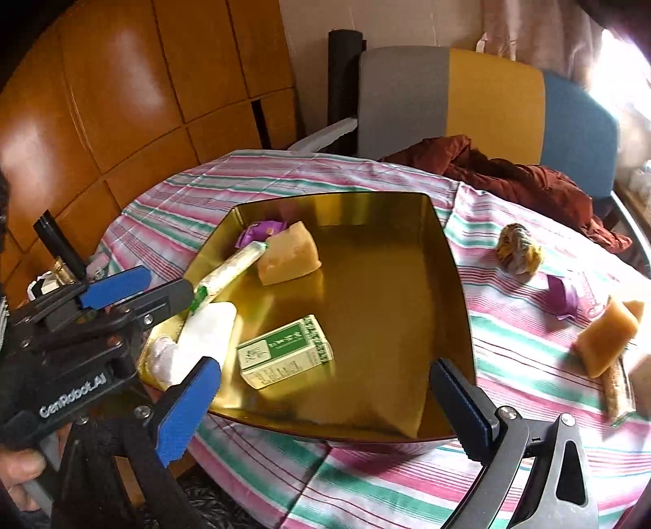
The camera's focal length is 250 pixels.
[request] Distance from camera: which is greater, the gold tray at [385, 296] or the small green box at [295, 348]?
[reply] the gold tray
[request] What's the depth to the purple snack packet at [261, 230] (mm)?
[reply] 314 millimetres
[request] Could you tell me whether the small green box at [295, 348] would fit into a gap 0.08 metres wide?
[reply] yes
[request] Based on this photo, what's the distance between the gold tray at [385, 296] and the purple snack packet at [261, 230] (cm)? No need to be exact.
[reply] 18 centimetres
